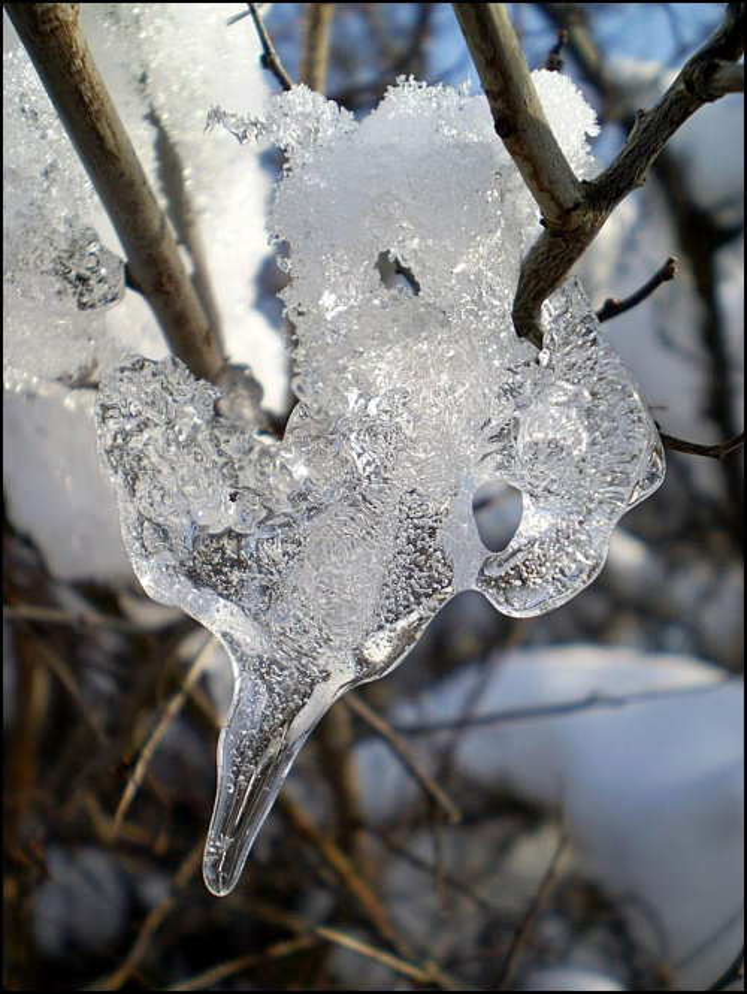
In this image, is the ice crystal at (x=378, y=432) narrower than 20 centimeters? Yes.
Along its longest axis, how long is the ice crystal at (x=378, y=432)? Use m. 0.127 meters.
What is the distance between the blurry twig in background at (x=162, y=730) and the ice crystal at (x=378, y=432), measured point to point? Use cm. 10.2 centimeters.
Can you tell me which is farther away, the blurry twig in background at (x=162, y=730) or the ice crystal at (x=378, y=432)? The blurry twig in background.
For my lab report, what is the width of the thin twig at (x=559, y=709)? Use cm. 0.3 centimeters.
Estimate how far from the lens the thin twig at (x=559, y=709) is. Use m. 0.314 meters.
